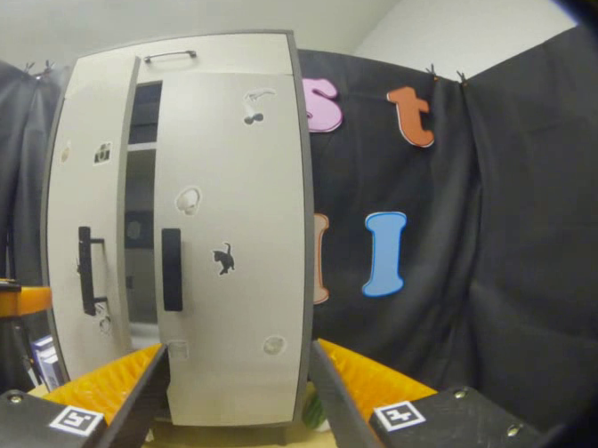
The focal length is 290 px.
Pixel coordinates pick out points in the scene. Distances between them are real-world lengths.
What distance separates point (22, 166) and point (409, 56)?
83.55 inches

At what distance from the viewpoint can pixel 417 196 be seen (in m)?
0.962

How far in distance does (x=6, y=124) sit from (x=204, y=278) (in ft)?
3.321

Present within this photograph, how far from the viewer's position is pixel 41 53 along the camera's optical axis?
933 mm

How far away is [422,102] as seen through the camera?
3.209 ft

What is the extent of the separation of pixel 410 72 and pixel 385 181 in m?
0.595

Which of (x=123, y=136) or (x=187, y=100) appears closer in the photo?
(x=123, y=136)

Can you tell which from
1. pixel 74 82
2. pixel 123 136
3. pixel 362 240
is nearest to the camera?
pixel 123 136

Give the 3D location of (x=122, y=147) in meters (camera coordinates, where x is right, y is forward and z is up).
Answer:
(-0.241, 0.330, 0.127)

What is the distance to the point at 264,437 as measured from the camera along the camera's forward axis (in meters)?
0.570

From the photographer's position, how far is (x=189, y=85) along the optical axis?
451 millimetres

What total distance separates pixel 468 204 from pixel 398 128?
42.7 centimetres

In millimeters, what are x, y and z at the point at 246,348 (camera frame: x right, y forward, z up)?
(-83, 457, -251)

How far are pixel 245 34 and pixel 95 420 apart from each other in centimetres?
73.6

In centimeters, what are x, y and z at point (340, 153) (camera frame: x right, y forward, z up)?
(14.2, 90.2, 25.9)

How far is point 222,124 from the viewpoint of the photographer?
455mm

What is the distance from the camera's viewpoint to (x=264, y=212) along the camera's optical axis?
18.49 inches

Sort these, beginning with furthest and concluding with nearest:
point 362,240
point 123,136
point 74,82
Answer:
point 362,240 → point 74,82 → point 123,136

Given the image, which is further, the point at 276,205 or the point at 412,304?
the point at 412,304

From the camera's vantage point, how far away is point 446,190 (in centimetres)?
97.6

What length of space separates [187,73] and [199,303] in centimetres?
50.6

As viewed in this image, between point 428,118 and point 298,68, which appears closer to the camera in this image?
point 298,68

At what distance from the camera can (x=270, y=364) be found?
468 millimetres
